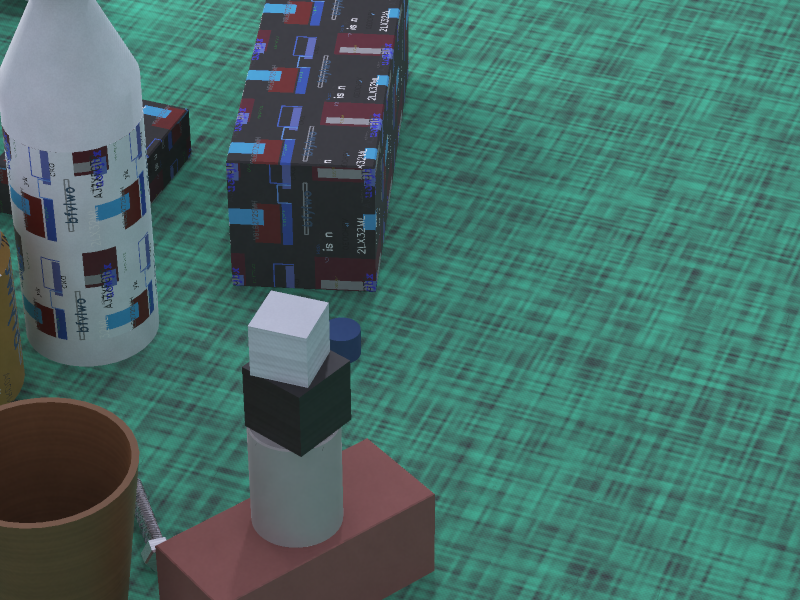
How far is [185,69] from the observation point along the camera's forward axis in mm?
1362

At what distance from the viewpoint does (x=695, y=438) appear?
1.11 metres

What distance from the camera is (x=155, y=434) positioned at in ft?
3.66

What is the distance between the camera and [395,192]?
1.27 m

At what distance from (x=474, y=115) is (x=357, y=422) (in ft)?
0.86

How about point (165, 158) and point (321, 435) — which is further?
point (165, 158)

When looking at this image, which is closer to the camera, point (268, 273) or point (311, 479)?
point (311, 479)

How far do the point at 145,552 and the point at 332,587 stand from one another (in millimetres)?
88

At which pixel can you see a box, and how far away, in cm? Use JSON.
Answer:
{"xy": [317, 144], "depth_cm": 117.0}

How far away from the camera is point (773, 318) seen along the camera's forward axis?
1.18 meters

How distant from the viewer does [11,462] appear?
3.271ft

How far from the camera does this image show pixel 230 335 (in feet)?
3.85

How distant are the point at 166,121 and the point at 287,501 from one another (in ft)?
1.13

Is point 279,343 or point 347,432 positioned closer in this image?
point 279,343

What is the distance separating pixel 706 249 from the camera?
1226mm

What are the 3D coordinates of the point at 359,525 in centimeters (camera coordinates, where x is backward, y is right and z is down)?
(-100.1, -1.6, 9.1)

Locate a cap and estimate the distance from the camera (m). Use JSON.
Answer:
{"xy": [345, 338], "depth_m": 1.147}

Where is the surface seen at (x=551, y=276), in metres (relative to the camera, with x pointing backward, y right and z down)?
(-1.209, 0.074, -0.011)

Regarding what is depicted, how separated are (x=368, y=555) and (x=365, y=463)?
0.140ft
